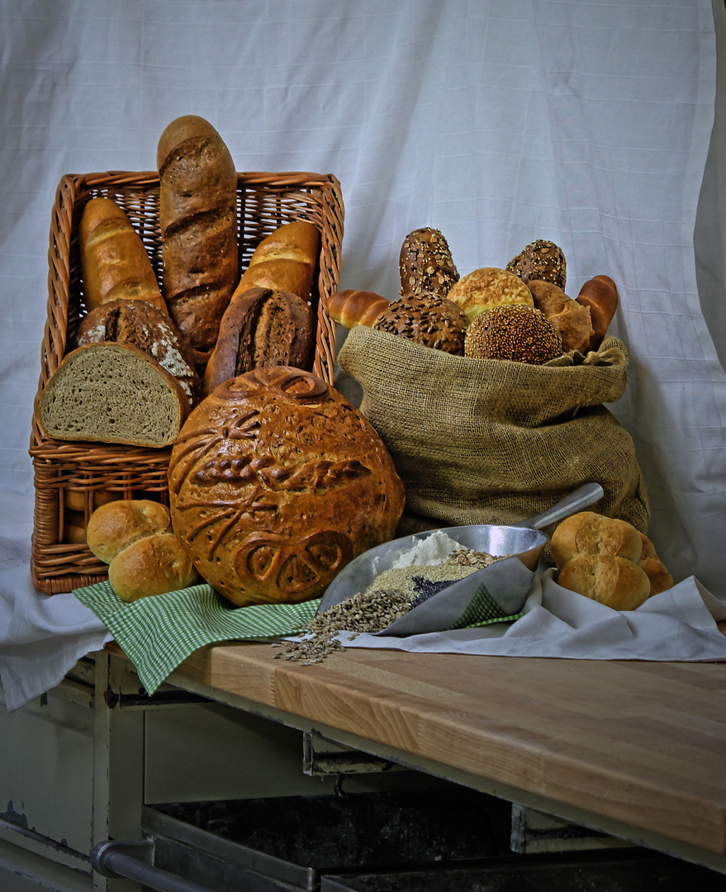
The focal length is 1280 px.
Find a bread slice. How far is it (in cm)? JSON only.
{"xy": [113, 398], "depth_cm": 128.6}
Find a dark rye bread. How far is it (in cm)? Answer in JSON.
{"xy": [197, 230], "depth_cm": 152.4}
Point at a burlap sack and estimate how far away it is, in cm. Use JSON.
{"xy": [495, 431], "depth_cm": 127.2}
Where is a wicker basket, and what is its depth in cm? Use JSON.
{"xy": [65, 310], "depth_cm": 145.5}
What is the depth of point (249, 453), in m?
1.178
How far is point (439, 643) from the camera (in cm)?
107.6
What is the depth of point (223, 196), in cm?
153.9
